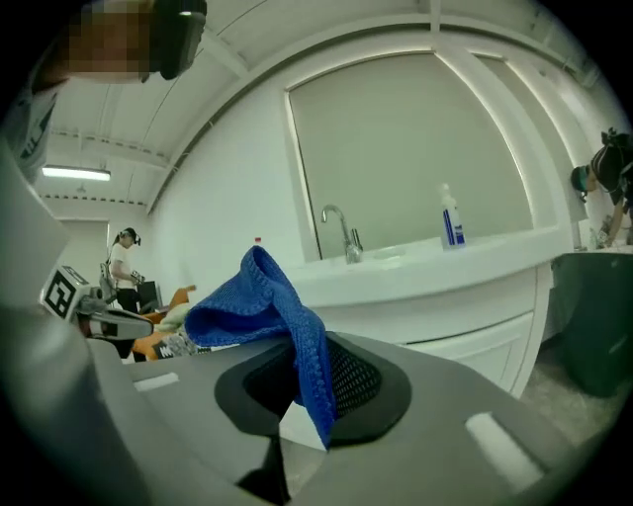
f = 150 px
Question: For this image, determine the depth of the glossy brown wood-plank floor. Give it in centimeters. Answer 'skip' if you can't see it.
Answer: skip

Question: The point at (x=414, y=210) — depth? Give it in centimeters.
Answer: 72.2

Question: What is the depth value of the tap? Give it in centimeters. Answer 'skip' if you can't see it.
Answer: 61.8

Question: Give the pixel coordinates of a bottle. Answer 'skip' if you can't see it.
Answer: (x=451, y=218)

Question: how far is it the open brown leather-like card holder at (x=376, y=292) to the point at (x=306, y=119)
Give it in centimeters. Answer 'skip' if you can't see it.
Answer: skip

